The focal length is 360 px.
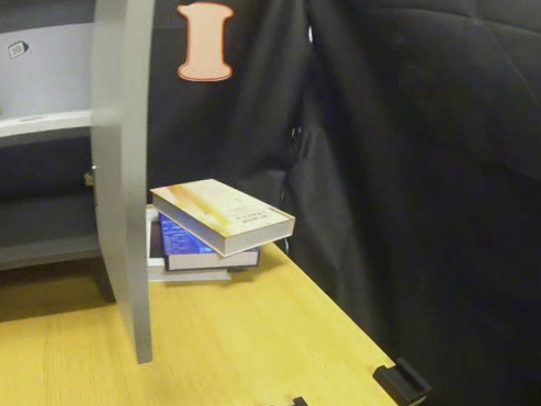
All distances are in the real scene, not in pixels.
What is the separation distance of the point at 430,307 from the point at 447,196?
0.985ft

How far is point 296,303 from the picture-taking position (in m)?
0.584

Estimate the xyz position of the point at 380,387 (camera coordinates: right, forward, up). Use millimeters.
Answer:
(171, 419, -284)

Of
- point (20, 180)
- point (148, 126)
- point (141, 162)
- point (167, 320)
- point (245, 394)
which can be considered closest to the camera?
point (141, 162)

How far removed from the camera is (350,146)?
0.953 m

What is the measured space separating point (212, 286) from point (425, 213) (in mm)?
527

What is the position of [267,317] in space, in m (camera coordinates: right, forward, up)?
(-0.002, 0.534, -0.207)

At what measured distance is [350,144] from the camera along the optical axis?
0.953 meters

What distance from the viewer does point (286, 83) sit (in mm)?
1028

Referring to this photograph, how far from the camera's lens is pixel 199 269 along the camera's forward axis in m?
0.603

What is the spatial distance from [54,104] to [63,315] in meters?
0.458

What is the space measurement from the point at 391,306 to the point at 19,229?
2.869 ft

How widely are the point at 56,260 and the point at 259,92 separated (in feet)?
2.722

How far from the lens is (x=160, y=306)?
0.511 m

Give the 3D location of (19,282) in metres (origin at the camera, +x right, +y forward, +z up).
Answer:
(-0.432, 0.476, -0.136)

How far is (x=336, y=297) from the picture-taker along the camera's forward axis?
100.3 centimetres

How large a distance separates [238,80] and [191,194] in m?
0.502

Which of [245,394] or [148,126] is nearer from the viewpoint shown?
[245,394]

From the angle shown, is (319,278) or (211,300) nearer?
(211,300)

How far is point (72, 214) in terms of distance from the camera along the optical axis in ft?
1.721

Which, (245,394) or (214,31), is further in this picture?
(214,31)

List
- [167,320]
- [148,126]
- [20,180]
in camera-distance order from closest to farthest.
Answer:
1. [167,320]
2. [20,180]
3. [148,126]

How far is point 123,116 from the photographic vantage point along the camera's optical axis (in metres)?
0.188
